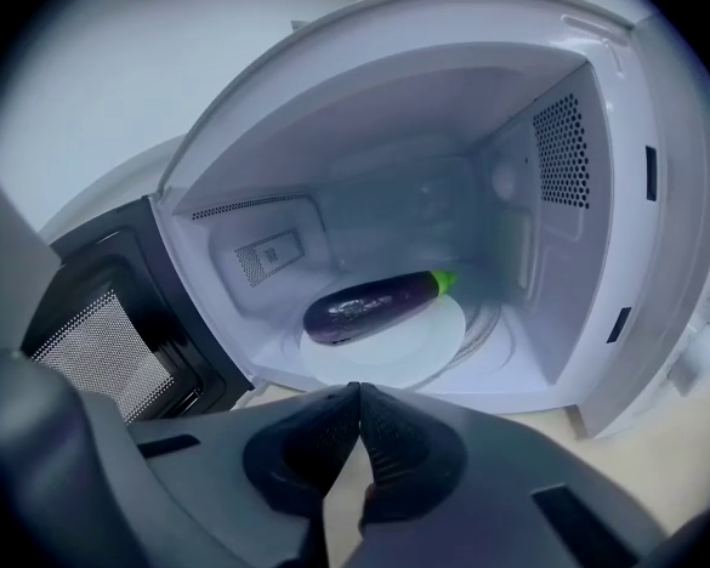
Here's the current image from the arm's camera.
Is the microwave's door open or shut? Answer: Wide open
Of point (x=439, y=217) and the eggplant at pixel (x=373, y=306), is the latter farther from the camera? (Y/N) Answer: N.
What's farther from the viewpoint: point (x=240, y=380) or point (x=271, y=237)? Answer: point (x=271, y=237)
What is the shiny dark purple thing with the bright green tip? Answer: Eggplant
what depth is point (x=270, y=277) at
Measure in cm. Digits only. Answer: 25.2
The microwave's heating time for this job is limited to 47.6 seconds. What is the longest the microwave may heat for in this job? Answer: 47.6 seconds
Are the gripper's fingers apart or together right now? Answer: The gripper is closed, with its fingertips together.
